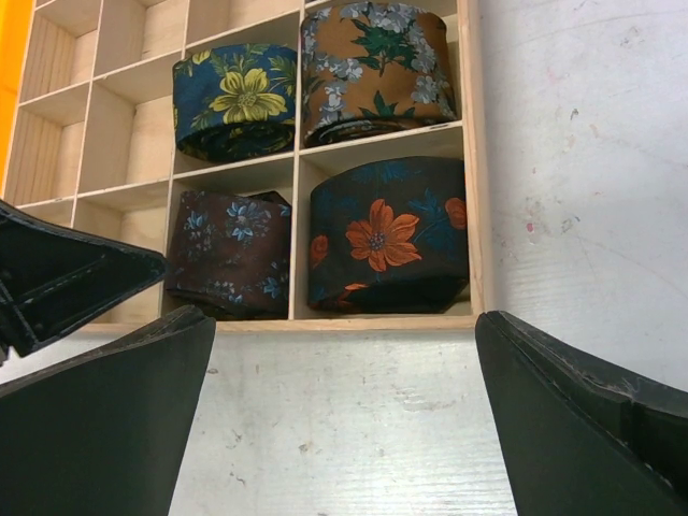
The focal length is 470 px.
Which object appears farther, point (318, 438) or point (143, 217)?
point (143, 217)

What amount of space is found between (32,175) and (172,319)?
44.6cm

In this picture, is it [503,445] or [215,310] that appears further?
[215,310]

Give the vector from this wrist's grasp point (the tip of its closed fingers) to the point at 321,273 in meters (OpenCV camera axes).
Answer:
(-0.012, -0.009, 0.127)

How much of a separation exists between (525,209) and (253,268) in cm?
16.9

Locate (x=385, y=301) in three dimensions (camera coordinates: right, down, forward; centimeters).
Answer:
(2.3, 2.4, 25.7)

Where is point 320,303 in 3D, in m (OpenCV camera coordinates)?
(-0.014, 0.027, 0.279)

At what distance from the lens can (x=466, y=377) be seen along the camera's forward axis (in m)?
0.28

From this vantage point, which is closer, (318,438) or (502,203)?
(502,203)

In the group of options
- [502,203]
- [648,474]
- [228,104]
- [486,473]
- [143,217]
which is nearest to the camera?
[648,474]

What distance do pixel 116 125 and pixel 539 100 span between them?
36.5 centimetres

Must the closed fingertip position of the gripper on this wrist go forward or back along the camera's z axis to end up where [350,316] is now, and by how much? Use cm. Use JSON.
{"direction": "forward", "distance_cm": 13.6}

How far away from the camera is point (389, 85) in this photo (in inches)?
10.79

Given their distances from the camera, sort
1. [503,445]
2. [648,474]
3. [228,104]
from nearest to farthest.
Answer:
[648,474] < [503,445] < [228,104]

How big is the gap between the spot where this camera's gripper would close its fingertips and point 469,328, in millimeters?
109

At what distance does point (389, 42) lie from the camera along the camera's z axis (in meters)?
0.28

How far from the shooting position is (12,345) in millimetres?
224

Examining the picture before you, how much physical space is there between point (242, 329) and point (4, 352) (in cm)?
12.2

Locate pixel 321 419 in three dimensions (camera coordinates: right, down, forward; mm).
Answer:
(-15, 109, 313)

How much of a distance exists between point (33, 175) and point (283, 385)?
34.9cm

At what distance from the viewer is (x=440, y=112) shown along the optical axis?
282 mm

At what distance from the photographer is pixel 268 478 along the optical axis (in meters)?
0.32

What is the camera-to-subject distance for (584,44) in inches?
11.15

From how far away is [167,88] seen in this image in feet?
1.39

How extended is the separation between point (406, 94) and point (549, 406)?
0.730 feet

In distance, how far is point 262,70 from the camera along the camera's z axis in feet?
1.02

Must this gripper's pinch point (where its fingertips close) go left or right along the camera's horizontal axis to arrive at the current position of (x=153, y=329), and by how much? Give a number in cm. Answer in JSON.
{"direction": "left", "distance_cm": 4.7}
